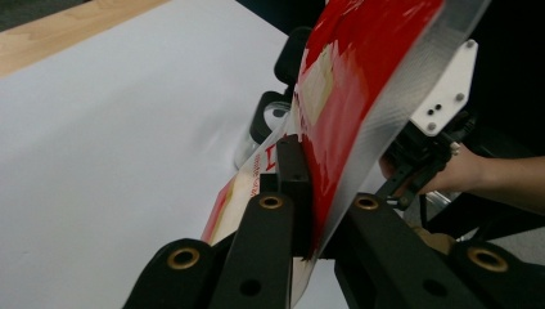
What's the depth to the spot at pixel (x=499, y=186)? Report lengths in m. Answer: 0.318
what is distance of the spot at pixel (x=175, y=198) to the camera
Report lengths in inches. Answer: 11.8
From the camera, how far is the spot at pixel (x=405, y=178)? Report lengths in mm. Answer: 255
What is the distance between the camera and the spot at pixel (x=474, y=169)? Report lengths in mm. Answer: 302
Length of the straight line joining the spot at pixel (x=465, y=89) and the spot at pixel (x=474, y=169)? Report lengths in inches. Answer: 5.3
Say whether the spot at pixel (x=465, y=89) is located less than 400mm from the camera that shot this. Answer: yes
